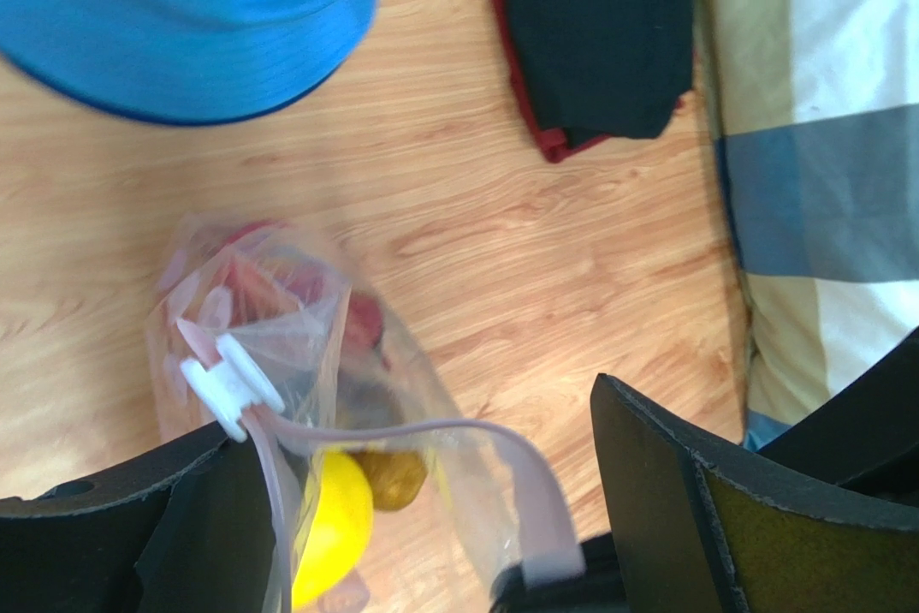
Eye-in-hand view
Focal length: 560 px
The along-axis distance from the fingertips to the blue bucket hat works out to 22.8 cm.
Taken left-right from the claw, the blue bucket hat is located 16.9 cm left.
